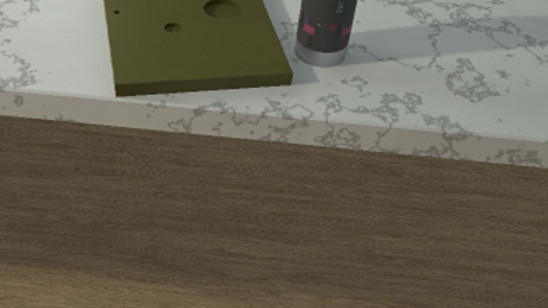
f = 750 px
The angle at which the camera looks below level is 43°.
